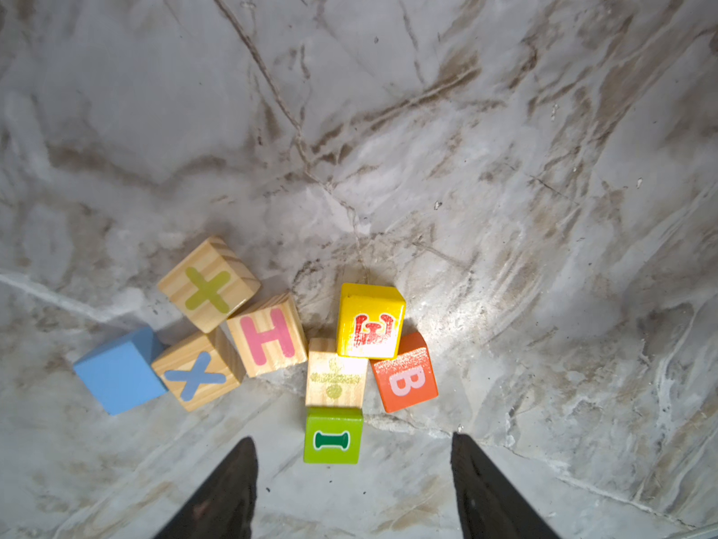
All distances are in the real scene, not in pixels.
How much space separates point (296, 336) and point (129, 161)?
9.9 centimetres

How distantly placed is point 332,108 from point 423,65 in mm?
42

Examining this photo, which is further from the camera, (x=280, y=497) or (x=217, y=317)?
(x=280, y=497)

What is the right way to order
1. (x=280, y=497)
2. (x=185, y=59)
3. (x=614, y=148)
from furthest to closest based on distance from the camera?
1. (x=280, y=497)
2. (x=614, y=148)
3. (x=185, y=59)

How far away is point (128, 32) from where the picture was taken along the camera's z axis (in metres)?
0.12

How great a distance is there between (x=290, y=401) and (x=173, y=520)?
101mm

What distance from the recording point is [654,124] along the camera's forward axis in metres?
0.15

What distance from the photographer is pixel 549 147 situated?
14.4cm

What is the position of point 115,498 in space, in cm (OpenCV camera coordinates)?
(-14.1, 12.4, 16.9)

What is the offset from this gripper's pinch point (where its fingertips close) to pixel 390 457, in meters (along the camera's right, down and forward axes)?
(0.019, 0.054, 0.087)

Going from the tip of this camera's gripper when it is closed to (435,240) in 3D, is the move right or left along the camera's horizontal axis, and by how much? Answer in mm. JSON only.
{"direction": "right", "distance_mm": 38}

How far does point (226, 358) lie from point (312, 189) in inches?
3.29

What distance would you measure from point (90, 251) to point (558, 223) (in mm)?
222

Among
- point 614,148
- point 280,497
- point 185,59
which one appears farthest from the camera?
point 280,497

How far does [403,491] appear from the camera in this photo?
0.19 m

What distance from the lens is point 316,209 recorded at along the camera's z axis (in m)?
0.14

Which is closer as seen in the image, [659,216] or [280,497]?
[659,216]

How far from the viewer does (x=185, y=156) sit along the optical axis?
12.9 centimetres

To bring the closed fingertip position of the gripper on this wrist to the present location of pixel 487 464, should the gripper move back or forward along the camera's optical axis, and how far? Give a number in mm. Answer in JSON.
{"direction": "back", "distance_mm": 17}

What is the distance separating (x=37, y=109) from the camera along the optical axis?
0.392 feet

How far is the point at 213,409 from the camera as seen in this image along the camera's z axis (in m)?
0.16

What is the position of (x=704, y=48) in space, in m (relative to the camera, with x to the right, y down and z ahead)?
(0.155, -0.093, 0.140)

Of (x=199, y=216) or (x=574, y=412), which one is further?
(x=574, y=412)

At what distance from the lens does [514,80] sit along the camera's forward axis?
135 millimetres

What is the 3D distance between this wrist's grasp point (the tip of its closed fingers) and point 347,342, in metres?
0.05

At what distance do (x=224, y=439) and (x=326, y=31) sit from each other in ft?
0.63

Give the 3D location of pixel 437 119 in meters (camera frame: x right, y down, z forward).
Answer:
(0.035, -0.062, 0.136)
